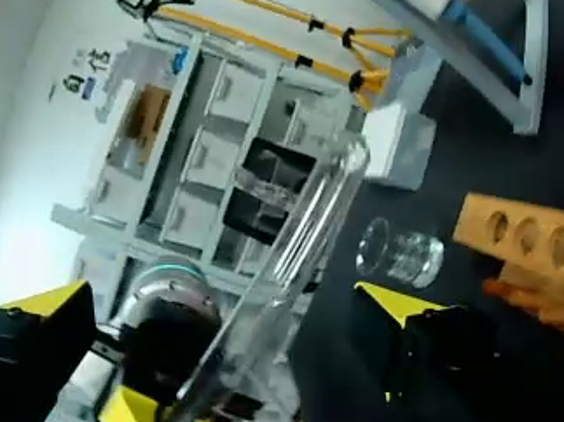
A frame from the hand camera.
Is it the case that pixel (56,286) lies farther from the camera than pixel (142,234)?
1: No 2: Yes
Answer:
2
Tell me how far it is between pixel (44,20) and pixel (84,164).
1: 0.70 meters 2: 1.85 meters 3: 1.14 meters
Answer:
3
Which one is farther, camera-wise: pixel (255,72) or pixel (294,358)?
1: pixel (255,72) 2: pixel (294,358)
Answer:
1
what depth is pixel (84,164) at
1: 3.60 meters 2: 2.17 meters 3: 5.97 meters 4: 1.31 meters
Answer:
2
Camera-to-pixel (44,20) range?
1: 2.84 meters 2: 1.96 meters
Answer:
2
